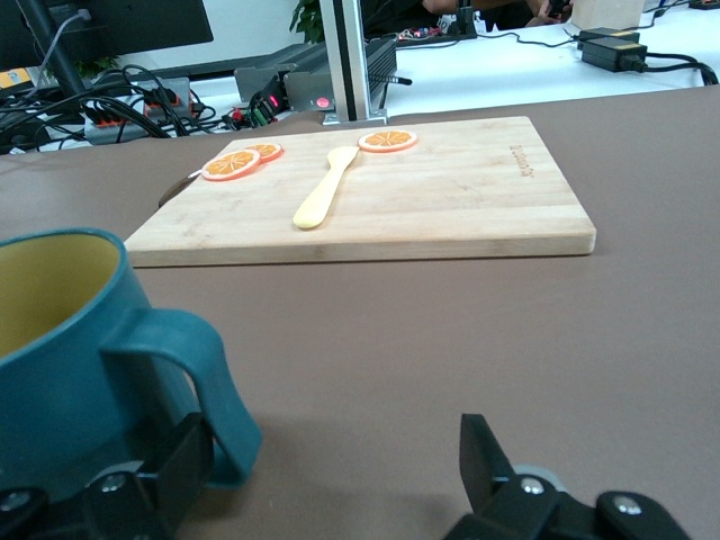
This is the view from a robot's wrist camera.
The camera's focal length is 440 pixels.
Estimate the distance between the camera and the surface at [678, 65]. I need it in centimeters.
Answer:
57.5
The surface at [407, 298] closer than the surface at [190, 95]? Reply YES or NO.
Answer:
YES
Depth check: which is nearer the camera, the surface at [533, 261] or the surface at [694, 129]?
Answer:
surface at [533, 261]
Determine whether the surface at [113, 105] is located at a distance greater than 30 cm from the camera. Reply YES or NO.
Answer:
YES
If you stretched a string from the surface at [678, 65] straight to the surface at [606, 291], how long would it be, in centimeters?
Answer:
52.5
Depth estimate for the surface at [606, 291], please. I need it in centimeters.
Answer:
24.0
